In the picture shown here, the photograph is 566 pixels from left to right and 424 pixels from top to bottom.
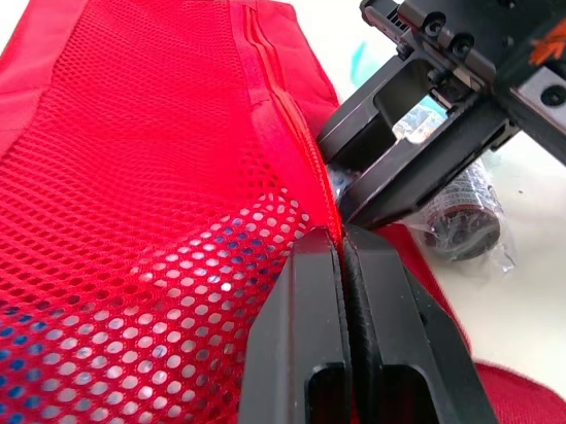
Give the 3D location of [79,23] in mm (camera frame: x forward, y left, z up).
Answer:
(243, 122, 114)

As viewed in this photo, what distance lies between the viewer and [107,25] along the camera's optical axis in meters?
0.242

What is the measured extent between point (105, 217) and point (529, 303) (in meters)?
0.156

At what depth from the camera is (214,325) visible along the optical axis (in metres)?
0.104

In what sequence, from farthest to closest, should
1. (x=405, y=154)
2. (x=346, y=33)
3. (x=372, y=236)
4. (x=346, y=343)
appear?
(x=346, y=33), (x=405, y=154), (x=372, y=236), (x=346, y=343)

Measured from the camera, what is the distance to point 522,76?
9.9cm

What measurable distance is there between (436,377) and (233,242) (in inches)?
2.97

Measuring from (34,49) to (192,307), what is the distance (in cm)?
19.8

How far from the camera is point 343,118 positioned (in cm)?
14.0

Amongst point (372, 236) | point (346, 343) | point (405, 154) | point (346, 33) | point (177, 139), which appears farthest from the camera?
point (346, 33)

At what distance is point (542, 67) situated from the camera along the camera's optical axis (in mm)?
98

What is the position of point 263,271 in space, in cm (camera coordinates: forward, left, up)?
(11.4, 0.5, -1.6)

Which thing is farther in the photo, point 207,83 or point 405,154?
point 207,83

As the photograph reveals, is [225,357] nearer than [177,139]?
Yes

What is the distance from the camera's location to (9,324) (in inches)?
4.03

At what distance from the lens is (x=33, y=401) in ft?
0.302

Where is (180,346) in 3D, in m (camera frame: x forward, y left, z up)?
(0.101, 0.025, -0.033)

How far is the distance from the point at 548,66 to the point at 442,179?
0.039 metres

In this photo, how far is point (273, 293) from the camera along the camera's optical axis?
0.071m

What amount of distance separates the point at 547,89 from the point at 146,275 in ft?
0.374

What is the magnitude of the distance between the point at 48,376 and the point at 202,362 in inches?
1.37

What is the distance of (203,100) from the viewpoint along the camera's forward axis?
190 millimetres

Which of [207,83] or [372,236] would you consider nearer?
[372,236]
